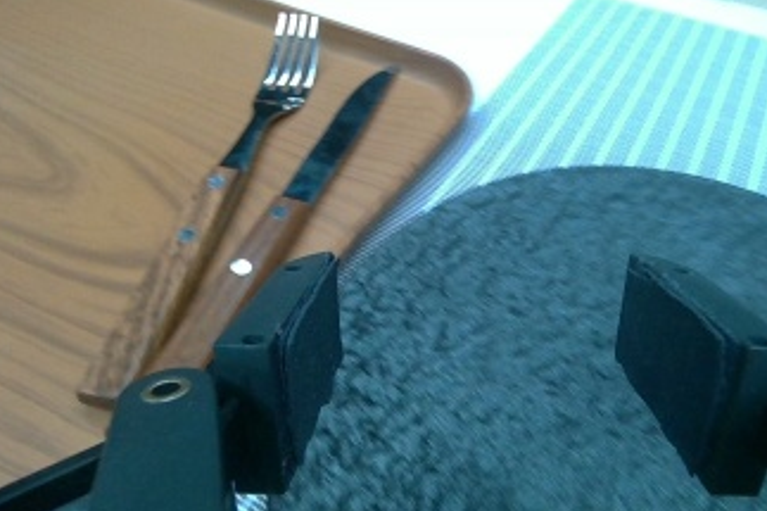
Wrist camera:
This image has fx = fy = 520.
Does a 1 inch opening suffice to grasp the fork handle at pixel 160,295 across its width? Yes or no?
yes
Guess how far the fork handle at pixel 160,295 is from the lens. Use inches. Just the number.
6.4
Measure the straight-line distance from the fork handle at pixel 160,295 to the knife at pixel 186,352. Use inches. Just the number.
1.0
